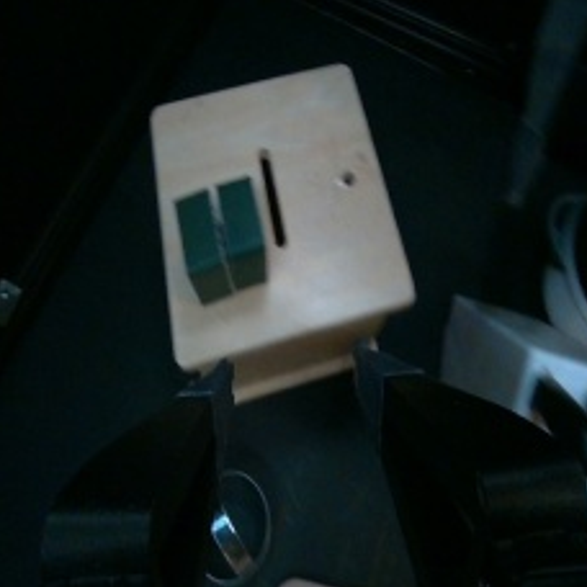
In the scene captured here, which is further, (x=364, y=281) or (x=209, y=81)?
(x=209, y=81)

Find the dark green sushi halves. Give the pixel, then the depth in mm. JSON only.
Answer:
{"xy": [217, 240], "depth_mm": 220}

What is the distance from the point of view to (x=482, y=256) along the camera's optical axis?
1.266ft

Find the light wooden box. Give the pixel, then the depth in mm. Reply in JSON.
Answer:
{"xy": [271, 214], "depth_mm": 267}

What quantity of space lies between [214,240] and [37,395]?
23.7 centimetres

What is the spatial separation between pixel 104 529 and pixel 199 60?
44.4cm

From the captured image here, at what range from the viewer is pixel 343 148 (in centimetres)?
28.0

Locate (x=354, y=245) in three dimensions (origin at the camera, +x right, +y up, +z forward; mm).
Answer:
(39, 23, 261)

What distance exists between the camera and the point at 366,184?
27.3 centimetres

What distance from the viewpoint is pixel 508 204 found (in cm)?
40.1

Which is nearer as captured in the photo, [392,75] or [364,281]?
[364,281]

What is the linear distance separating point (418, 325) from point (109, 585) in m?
0.33

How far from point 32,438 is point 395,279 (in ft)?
1.02

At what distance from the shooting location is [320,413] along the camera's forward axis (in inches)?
13.53

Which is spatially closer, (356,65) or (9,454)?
(9,454)

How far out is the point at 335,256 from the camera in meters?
0.26

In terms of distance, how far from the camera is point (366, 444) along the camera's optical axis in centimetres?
33.8

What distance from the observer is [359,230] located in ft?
0.87

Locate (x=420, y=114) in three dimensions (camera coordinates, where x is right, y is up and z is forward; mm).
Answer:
(134, 142, 430)
